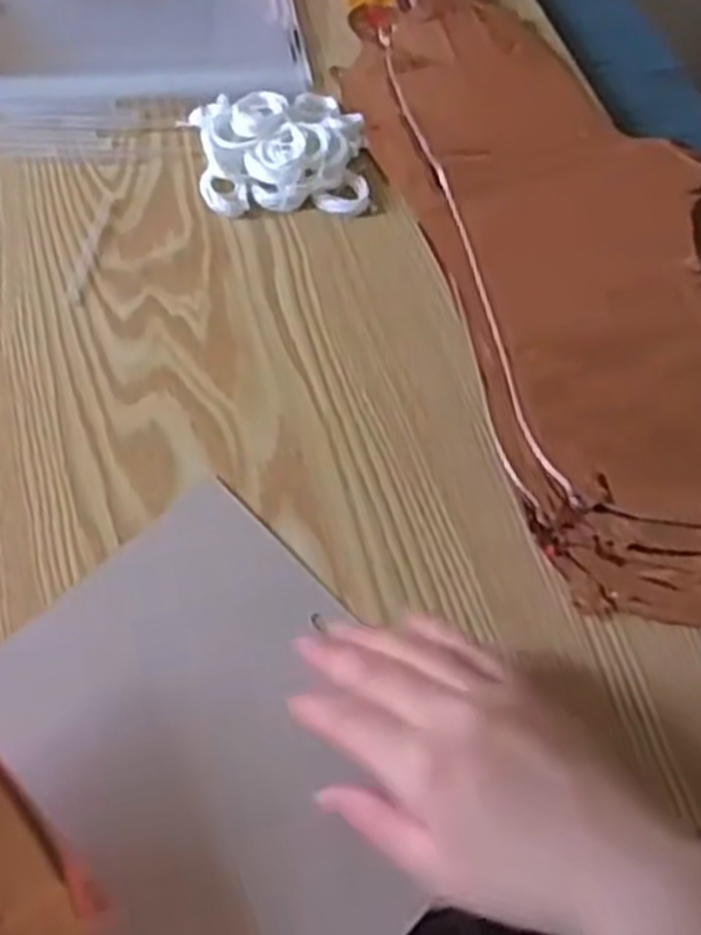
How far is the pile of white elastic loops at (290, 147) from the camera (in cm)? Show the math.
Edges: (187, 124), (363, 124)
True size ≈ 10.3 cm
Size in pixels = 363 - 187 = 176 px
Focal length ≈ 1000 px
Distance from the camera = focal length · true size / size in pixels = 1000 · 10.3 / 176 = 58.5 cm
